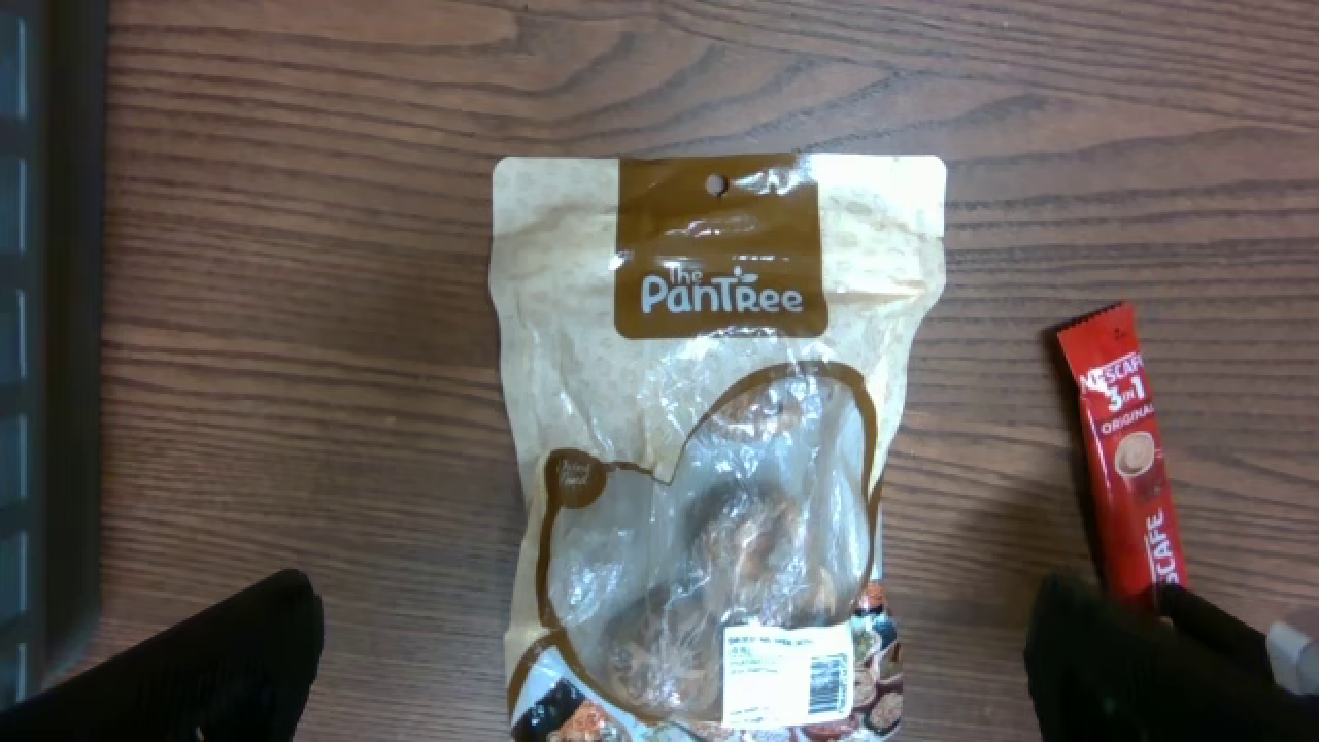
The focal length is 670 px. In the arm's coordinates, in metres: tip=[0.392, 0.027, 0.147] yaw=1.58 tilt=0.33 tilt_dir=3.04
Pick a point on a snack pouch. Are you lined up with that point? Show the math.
Snack pouch: at (709, 454)
Spot straight below the gripper: (644, 423)
Offset right in the image ~ 0.023 m
Offset up in the image ~ -0.010 m
Image right, in the arm's axes = (cos(yaw), sin(yaw)) = (cos(1.58), sin(1.58)) = (-0.009, 1.000)
Image up, in the arm's axes = (-sin(yaw), cos(yaw)) = (-1.000, -0.009)
Move = offset right * image right + offset up * image up = 0.023 * (-0.009, 1.000) + (-0.010) * (-1.000, -0.009) = (0.010, 0.023) m
New position = tip + move = (0.392, 0.027) + (0.010, 0.023) = (0.402, 0.050) m
Distance to move = sqrt(0.010**2 + 0.023**2) = 0.025 m
Lined up (within 0.02 m)? 0.025 >= 0.02, so no
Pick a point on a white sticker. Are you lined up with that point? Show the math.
White sticker: at (794, 664)
Spot straight below the gripper: (644, 423)
Offset right in the image ~ 0.054 m
Offset up in the image ~ -0.087 m
Image right, in the arm's axes = (cos(yaw), sin(yaw)) = (cos(1.58), sin(1.58)) = (-0.009, 1.000)
Image up, in the arm's axes = (-sin(yaw), cos(yaw)) = (-1.000, -0.009)
Move = offset right * image right + offset up * image up = 0.054 * (-0.009, 1.000) + (-0.087) * (-1.000, -0.009) = (0.087, 0.055) m
New position = tip + move = (0.392, 0.027) + (0.087, 0.055) = (0.479, 0.082) m
Distance to move = sqrt(0.087**2 + 0.055**2) = 0.103 m
Lined up (within 0.02 m)? 0.103 >= 0.02, so no
